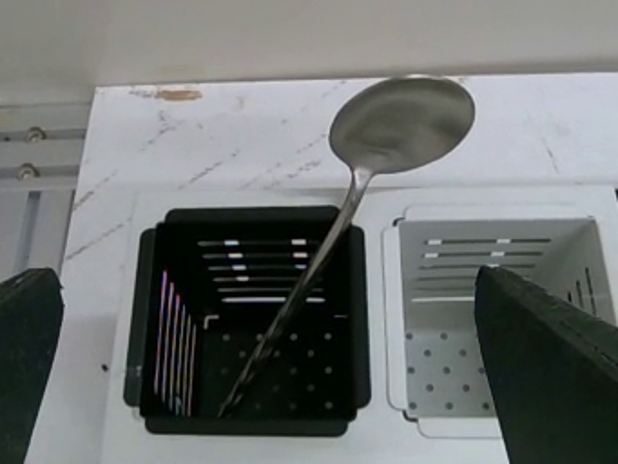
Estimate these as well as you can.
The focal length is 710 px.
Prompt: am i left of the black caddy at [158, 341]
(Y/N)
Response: N.

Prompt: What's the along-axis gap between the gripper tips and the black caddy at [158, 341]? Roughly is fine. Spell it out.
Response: Five centimetres.

